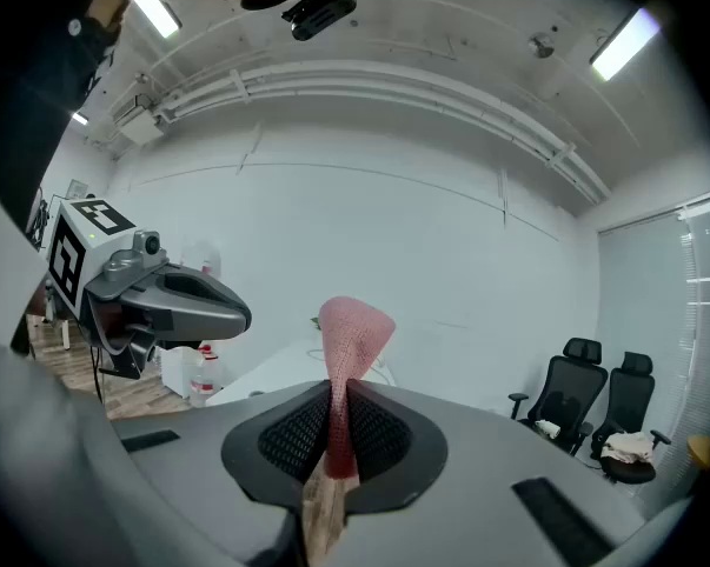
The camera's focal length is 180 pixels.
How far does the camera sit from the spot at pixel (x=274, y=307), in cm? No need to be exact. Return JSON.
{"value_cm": 127}
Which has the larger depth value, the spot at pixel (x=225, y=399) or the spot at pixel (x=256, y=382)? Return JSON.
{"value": "spot at pixel (x=256, y=382)"}
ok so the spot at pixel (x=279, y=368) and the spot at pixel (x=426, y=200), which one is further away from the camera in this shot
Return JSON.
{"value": "spot at pixel (x=426, y=200)"}
